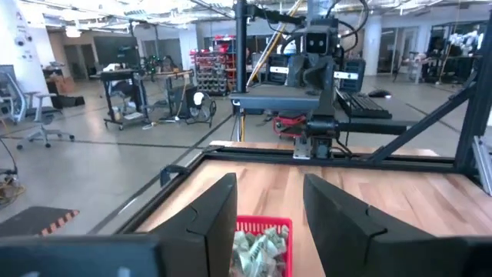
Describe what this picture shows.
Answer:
Two dark gripper fingers reach over a light wooden tabletop toward a red container filled with pale, crumpled-looking items, with a black metal frame, a keyboard and other equipment in a large workshop-like room behind.
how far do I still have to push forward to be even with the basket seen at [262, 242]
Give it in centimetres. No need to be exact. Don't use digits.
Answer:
nineteen centimetres
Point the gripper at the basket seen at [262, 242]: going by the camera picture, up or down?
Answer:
down
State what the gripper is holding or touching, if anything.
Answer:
The gripper doesn't appear to be holding anything; its dark fingers are apart.
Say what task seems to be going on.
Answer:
The gripper may be about to pick something from the red container, though the photo alone doesn't make the task certain.
